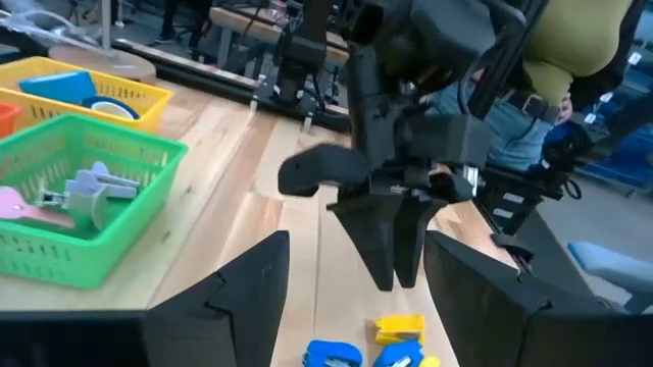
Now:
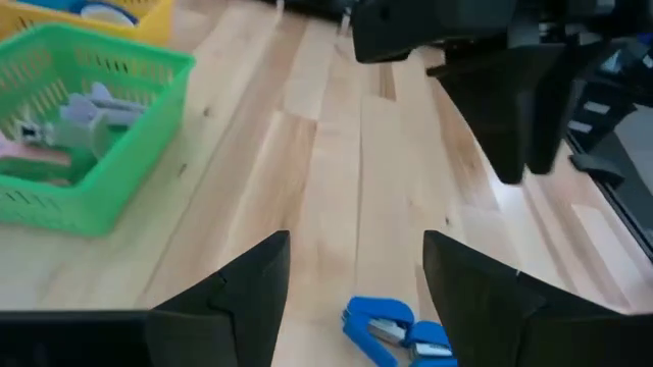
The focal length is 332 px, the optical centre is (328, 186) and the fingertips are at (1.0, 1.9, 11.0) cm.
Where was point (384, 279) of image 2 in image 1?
[338, 330]
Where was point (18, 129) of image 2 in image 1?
[40, 195]
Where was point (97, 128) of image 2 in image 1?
[98, 198]
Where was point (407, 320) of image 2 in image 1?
[357, 361]
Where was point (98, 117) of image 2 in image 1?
[101, 189]
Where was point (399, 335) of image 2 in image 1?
out of view
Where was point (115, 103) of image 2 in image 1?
[113, 179]
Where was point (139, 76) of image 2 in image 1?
[136, 159]
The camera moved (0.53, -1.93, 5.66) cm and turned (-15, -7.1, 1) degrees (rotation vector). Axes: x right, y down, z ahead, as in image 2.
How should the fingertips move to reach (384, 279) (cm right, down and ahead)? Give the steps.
Same point in image 1: (338, 330)
Lens distortion: small
Without the rotation = (338, 330) rotated by (15, 7.1, -1) degrees = (379, 236)
Shift in y = 236 − 279 = -43 px
Pixels from centre = 236 − 186 = 50 px
Depth = (focal length × move down − pixels from centre × move ahead) / shift = (332 × (-1.93) − 50 × 5.66) / (-43) = (-640.76 − 283) / (-43) = -923.76 / (-43) = 21.5 cm
Right of the camera = (x − centre x) × depth / focal length = (384 − 328) × 21.5 / 332 = 3.6 cm
Down from the camera = (y − centre y) × depth / focal length = (279 − 186) × 21.5 / 332 = 6.0 cm
Offset = (right, down, depth) − fingertips = (3.6, 6.0, 21.5) − (1.0, 1.9, 11.0) = (2.6, 4.1, 10.5) cm
Between the fingers? no
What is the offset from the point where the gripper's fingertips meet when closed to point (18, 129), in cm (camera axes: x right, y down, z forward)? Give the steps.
Same point in image 1: (40, 195)
Lens distortion: small
Without the rotation = (40, 195) rotated by (15, 7.1, -1) degrees = (99, 114)
Shift in x = 99 − 18 = 81 px
Pixels from centre = 99 − 328 = -229 px
Depth = (focal length × move right − pixels from centre × move ahead) / shift = (332 × 0.53 − (-229) × 5.66) / 81 = (175.96 − (-1296.14)) / 81 = 1472.1 / 81 = 18.2 cm
Right of the camera ≈ -17.2 cm
Down from the camera ≈ -3.2 cm
Offset = (right, down, depth) − fingertips = (-17.2, -3.2, 18.2) − (1.0, 1.9, 11.0) = (-18.2, -5.1, 7.2) cm
Between the fingers? no
